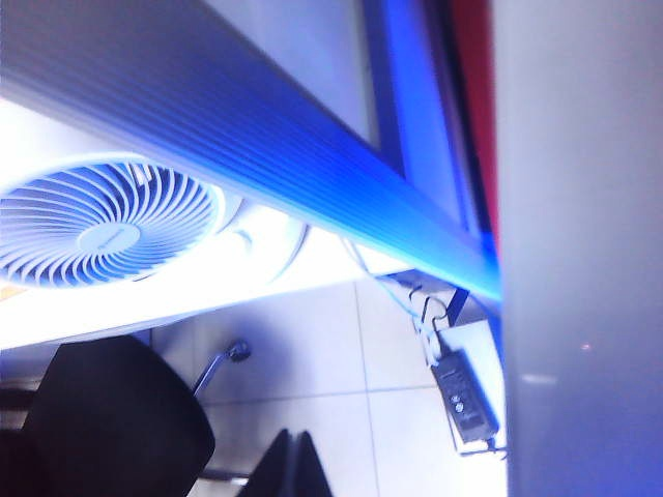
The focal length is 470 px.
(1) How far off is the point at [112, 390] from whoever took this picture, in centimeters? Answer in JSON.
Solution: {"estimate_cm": 110.9}
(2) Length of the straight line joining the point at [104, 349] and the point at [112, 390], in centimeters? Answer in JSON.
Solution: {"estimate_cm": 10.4}
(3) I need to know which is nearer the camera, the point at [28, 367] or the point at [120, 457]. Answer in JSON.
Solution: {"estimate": "point at [120, 457]"}
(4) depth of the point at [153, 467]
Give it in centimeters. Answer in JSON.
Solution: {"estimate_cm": 100.6}
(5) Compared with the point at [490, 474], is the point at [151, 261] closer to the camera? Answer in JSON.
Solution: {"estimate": true}
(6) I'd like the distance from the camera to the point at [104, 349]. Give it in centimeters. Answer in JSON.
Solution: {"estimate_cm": 114.6}
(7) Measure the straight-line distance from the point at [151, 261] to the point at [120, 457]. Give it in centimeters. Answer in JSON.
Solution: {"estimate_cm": 84.7}
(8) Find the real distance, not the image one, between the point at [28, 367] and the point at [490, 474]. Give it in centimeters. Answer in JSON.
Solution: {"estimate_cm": 119.4}
